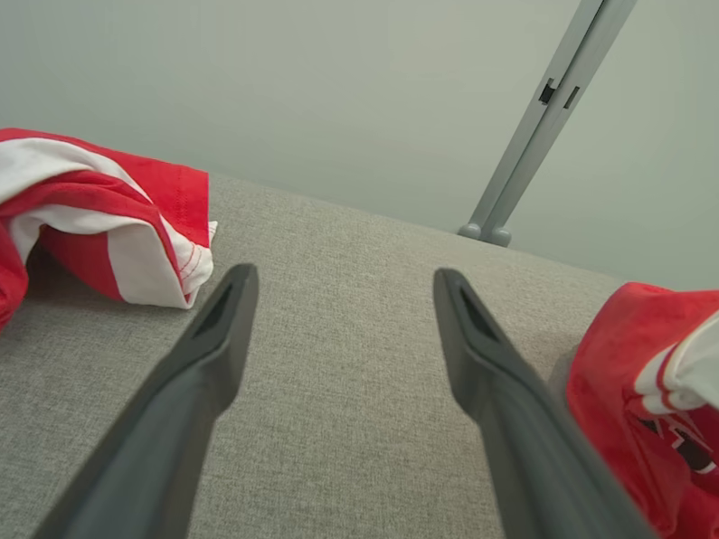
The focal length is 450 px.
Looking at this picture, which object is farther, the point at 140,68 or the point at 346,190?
the point at 346,190

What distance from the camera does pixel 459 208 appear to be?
758 mm

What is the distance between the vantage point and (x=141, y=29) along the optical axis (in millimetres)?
513

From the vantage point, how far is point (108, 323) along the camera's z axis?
0.237m

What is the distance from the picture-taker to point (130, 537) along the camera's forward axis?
0.182ft

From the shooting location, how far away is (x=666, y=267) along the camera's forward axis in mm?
887

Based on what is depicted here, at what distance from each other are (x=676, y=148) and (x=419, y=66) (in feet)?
1.482

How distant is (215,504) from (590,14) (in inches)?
27.41

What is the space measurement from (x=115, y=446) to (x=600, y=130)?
0.784m

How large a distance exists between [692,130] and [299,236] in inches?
27.19

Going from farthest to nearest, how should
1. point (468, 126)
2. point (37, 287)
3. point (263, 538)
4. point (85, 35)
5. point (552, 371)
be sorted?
point (468, 126), point (85, 35), point (552, 371), point (37, 287), point (263, 538)

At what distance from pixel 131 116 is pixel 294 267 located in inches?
16.29

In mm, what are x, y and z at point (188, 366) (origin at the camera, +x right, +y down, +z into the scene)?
(-31, 17, 78)

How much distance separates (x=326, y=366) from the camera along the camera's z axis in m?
0.261

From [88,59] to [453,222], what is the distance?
58.9cm

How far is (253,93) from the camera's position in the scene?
583mm

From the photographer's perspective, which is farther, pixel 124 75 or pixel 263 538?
pixel 124 75

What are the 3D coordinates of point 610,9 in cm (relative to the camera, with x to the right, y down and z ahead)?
(32.9, -34.1, 58.4)

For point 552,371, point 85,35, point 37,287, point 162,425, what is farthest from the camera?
point 85,35

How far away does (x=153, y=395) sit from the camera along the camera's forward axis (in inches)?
2.81

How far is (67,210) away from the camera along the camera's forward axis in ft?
0.632

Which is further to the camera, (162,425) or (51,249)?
(51,249)

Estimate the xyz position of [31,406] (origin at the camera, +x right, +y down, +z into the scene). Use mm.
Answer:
(-149, 63, 191)
